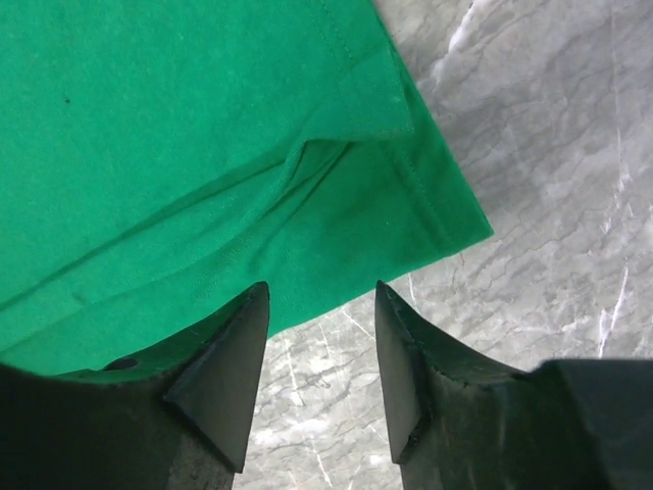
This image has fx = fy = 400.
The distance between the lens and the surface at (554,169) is 6.2 inches.
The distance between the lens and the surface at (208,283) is 7.8 inches.
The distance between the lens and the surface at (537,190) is 6.4 inches.
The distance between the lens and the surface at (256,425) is 9.4 inches.
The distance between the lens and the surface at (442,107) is 6.0 inches.
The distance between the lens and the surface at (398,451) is 3.7 inches.
